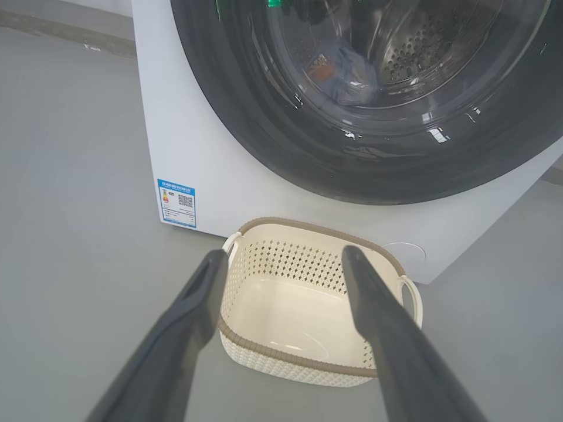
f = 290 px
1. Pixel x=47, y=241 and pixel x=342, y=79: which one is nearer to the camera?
pixel x=342, y=79
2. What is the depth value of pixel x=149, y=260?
54.0 cm
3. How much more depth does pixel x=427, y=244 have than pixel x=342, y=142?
13.2 cm
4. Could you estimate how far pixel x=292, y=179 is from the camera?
41.4 cm
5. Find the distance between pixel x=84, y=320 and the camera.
44.7 cm
